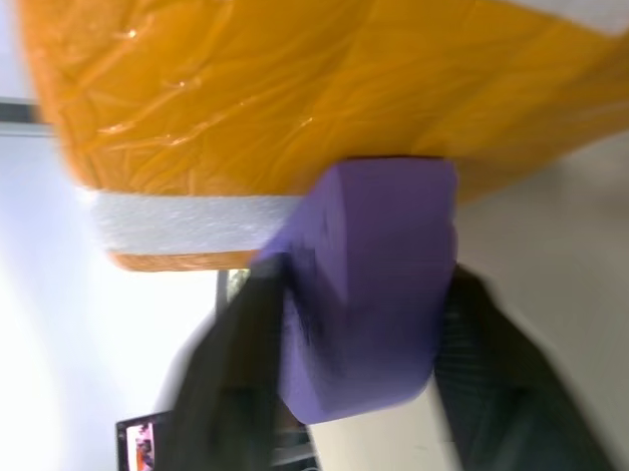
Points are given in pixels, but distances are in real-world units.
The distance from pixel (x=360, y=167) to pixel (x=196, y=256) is 0.072 m.
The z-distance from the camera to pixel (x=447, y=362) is 0.076 m.
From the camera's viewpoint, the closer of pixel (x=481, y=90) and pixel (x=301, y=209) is pixel (x=481, y=90).
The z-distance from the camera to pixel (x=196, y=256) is 0.123 m.
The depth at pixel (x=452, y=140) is 0.073 m.
